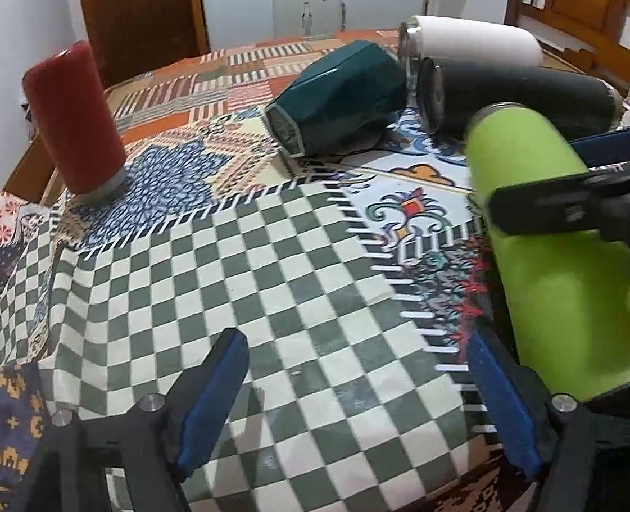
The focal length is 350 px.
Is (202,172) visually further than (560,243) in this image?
Yes

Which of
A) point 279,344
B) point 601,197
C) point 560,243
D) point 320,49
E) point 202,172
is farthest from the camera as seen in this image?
point 320,49

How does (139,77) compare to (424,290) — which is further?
(139,77)

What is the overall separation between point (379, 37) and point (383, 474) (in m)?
1.364

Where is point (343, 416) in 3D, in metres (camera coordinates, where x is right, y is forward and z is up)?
(0.009, 0.122, -0.061)

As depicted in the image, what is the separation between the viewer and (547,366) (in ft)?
0.277

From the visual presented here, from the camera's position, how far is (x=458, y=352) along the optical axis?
13.2 centimetres

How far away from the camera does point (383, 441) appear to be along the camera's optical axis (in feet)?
0.371

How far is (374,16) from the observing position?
180.3 centimetres

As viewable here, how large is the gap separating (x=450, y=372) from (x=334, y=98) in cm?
17.2

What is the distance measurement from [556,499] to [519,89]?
26.1 cm

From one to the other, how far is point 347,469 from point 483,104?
0.239 metres

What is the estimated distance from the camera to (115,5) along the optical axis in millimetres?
1697

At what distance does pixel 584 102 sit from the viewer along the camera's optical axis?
20.4 centimetres

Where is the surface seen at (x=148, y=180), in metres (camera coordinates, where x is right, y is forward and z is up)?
(-0.137, 0.254, 0.059)

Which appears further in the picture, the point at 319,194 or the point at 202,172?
the point at 202,172

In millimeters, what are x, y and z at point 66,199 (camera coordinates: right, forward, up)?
(-253, 277, 52)

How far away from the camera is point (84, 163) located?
20.5cm

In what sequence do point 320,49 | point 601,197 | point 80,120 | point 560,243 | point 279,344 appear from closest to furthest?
point 601,197 → point 560,243 → point 279,344 → point 80,120 → point 320,49

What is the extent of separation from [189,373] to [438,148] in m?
0.227

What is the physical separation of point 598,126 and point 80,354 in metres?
0.415

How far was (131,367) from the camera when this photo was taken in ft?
0.476

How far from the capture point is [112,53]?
77.47 inches
